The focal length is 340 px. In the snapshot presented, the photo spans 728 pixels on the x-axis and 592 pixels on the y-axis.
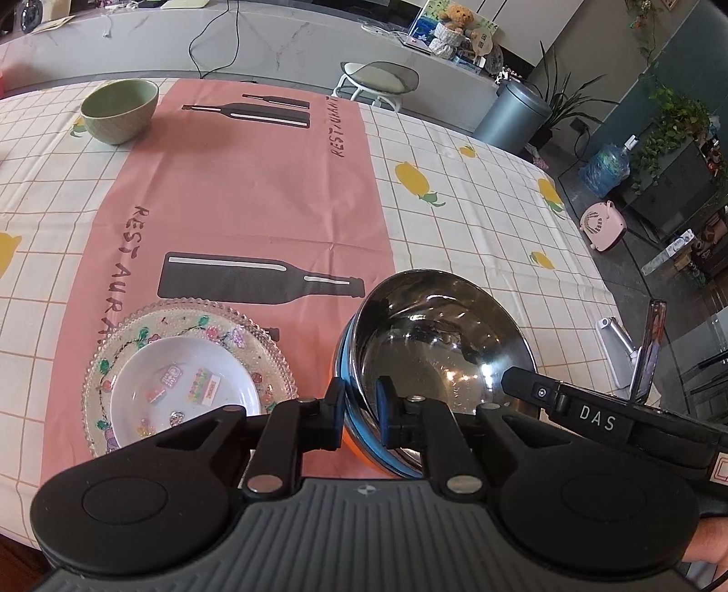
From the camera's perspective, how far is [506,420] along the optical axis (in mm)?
87

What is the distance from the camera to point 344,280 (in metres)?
0.295

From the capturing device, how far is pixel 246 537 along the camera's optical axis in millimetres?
43

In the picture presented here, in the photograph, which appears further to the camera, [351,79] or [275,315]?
[351,79]

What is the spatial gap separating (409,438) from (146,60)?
5.394ft

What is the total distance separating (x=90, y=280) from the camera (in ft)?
0.680

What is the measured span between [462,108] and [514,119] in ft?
0.920

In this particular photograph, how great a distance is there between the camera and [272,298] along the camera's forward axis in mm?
262

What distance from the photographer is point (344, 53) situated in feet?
3.686

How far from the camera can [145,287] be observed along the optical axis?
0.225 meters

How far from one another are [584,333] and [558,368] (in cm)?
10.2

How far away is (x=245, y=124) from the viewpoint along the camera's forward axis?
0.358m

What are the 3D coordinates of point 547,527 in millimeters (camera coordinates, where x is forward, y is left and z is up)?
(43, -31, -38)

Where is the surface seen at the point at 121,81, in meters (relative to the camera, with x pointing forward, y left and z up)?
(0.257, 0.288, 0.264)

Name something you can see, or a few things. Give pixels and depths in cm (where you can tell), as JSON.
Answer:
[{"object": "steel bowl", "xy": [439, 346], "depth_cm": 20.7}, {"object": "glass plate", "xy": [260, 337]}, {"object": "green bowl", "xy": [119, 109]}, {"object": "white dish", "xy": [182, 387], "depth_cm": 18.9}]

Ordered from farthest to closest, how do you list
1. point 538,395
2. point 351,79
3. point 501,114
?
point 501,114, point 351,79, point 538,395

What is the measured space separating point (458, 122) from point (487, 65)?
1.177ft

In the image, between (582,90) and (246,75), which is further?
(582,90)
